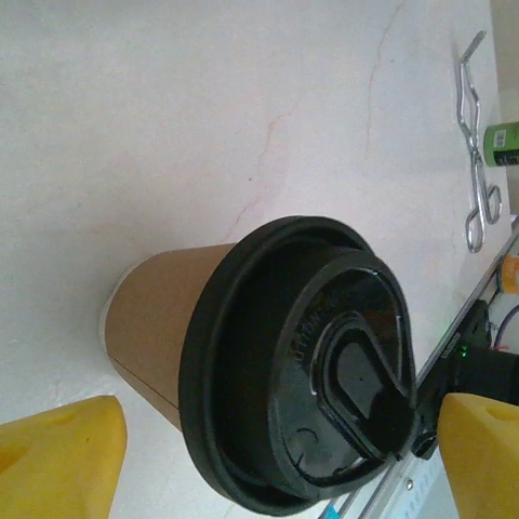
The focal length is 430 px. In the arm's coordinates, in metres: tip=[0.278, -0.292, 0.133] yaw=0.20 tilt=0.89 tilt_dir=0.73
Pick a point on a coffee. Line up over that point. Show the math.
Coffee: pixel (295, 357)
Where the gripper would land: (251, 405)
Gap right in the picture ≈ 0.013 m
Gap up in the picture ≈ 0.009 m
Picture right, in the arm's axes = (cos(yaw), sin(yaw)) = (cos(0.20), sin(0.20)) = (0.980, 0.199)
Picture up, in the arm's axes = (-sin(yaw), cos(yaw)) = (-0.199, 0.980)
Move = gap right × picture right + gap up × picture up = 0.013 × (0.980, 0.199) + 0.009 × (-0.199, 0.980) = (0.011, 0.011) m
Target = tip + move = (0.278, -0.292) + (0.011, 0.011) = (0.289, -0.281) m
Distance to move = √(0.011² + 0.011²) = 0.016 m
Lined up before moving (within 0.02 m)? 0.016 < 0.02, so yes
